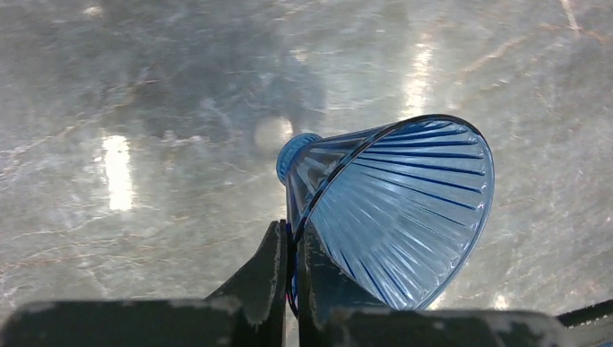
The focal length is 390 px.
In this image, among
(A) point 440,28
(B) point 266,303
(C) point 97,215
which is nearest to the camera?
(B) point 266,303

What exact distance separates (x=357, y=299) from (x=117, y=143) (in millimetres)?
154

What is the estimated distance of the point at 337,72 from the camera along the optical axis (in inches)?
8.49

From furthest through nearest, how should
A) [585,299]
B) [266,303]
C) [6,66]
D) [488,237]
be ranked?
[585,299]
[488,237]
[6,66]
[266,303]

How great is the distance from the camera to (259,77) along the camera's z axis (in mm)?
200

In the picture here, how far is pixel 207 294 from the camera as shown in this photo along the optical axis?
242mm

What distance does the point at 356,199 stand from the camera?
175 mm

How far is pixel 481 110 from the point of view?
269 mm

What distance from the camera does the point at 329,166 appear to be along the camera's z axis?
131 millimetres

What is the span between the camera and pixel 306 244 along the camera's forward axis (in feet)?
0.371

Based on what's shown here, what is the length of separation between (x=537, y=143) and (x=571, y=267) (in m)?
0.186

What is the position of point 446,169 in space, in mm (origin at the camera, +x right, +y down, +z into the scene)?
(58, -1, 162)

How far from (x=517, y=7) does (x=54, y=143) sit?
0.897 ft

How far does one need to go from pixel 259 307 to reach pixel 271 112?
15.1 centimetres

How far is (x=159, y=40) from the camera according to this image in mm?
176

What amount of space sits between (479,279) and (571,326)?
0.718 feet

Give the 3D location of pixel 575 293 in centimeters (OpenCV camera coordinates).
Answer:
(30.2, 13.5, 43.4)

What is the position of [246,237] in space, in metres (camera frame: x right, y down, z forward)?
(-0.037, 0.039, 0.236)

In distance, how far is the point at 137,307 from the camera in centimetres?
3.3

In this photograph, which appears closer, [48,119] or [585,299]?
[48,119]

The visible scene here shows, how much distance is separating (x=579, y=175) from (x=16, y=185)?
412 millimetres

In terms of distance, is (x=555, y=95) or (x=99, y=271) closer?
(x=99, y=271)
